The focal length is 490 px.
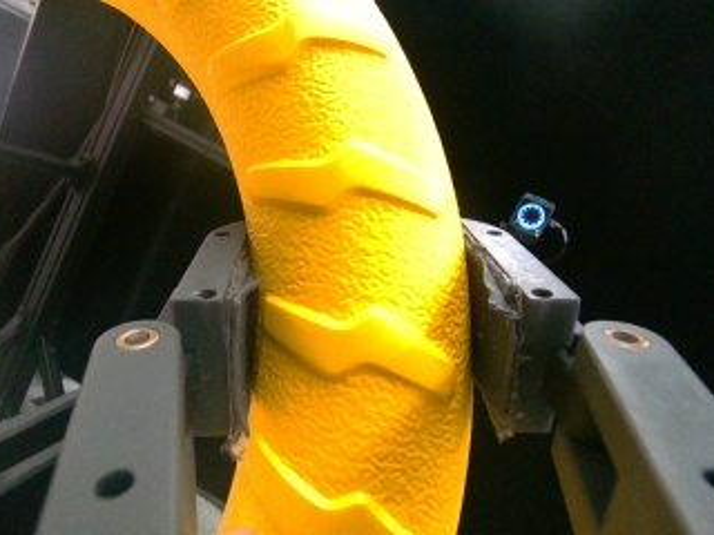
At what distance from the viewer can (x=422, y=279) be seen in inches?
3.45

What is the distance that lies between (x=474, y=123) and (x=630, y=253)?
40.5 cm

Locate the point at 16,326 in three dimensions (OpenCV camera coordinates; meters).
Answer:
(-0.991, 0.172, 1.335)

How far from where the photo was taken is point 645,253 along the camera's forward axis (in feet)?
3.252

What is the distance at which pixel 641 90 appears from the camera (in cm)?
95.7

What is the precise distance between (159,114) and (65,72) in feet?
0.944

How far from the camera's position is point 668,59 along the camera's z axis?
0.941 metres

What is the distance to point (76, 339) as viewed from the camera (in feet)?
4.694

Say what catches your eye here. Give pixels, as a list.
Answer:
- ribbed ring (353, 277)

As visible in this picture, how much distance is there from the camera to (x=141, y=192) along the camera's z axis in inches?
53.29

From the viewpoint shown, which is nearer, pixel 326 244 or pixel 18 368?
pixel 326 244

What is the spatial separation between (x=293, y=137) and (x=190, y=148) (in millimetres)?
1338

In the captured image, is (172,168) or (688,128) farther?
(172,168)

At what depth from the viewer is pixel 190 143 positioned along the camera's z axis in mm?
1279

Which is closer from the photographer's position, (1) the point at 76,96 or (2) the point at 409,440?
(2) the point at 409,440

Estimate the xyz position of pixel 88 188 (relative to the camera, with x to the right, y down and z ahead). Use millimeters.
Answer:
(-760, -224, 1313)

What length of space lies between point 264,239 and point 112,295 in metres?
1.491

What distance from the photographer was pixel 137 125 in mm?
1330
